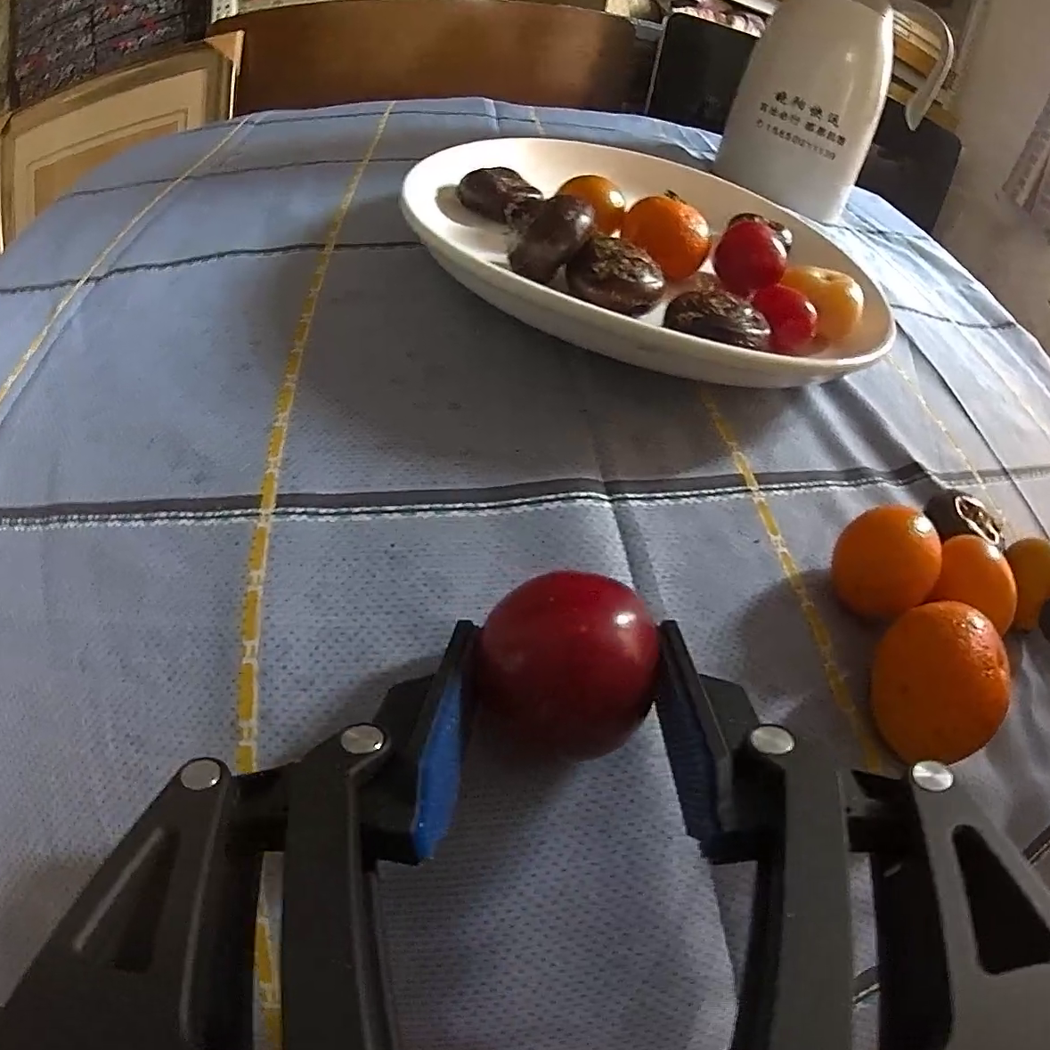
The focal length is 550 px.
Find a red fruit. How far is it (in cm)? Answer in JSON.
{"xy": [565, 657], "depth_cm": 9.8}
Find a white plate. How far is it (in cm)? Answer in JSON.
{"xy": [436, 175], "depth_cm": 24.4}
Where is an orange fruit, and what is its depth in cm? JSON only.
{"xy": [886, 553], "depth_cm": 13.8}
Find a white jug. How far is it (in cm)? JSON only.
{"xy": [807, 107], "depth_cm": 34.8}
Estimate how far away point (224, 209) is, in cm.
26.1
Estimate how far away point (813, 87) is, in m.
0.335
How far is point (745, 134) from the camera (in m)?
0.401
